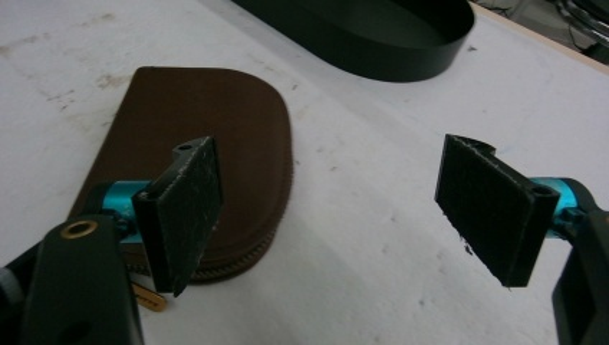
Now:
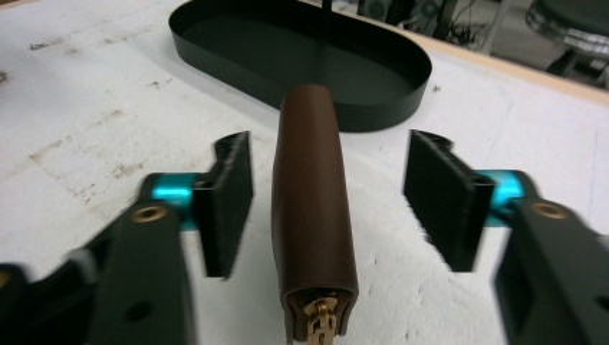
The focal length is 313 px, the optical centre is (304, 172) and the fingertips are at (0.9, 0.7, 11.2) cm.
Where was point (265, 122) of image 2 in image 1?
[279, 54]
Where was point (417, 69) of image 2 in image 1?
[453, 23]
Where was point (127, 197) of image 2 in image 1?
[111, 111]
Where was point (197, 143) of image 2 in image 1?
[200, 63]
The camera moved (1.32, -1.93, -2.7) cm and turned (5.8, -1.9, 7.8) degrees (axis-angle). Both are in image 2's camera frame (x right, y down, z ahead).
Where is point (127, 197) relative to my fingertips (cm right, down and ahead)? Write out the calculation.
Match in image 1: (111, 111)
Lens distortion: small
With the camera's turn undone = (111, 111) rotated by (-5.8, 1.9, -7.8) degrees = (123, 169)
Shift in y = 169 − 197 = -28 px
Pixels from centre = 169 − 172 = -3 px
Depth = (focal length × move down − pixels from centre × move ahead) / shift = (313 × (-1.93) − (-3) × (-2.7)) / (-28) = (-604.09 − 8.1) / (-28) = -612.19 / (-28) = 21.9 cm
Right of the camera = (x − centre x) × depth / focal length = (127 − 304) × 21.9 / 313 = -12.4 cm
Down from the camera = (y − centre y) × depth / focal length = (197 − 172) × 21.9 / 313 = 1.7 cm
From the fingertips = (right, down, depth) − fingertips = (-12.4, 1.7, 21.9) − (0.9, 0.7, 11.2) = (-13.3, 1.0, 10.7) cm
Between the fingers? no
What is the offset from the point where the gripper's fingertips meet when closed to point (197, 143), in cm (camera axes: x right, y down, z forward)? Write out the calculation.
Match in image 1: (200, 63)
Lens distortion: small
With the camera's turn undone = (200, 63) rotated by (-5.8, 1.9, -7.8) degrees = (203, 112)
Shift in y = 112 − 143 = -31 px
Pixels from centre = 112 − 172 = -60 px
Depth = (focal length × move down − pixels from centre × move ahead) / shift = (313 × (-1.93) − (-60) × (-2.7)) / (-31) = (-604.09 − 162) / (-31) = -766.09 / (-31) = 24.7 cm
Right of the camera = (x − centre x) × depth / focal length = (197 − 304) × 24.7 / 313 = -8.4 cm
Down from the camera = (y − centre y) × depth / focal length = (143 − 172) × 24.7 / 313 = -2.3 cm
From the fingertips = (right, down, depth) − fingertips = (-8.4, -2.3, 24.7) − (0.9, 0.7, 11.2) = (-9.3, -3.0, 13.5) cm
Between the fingers? no
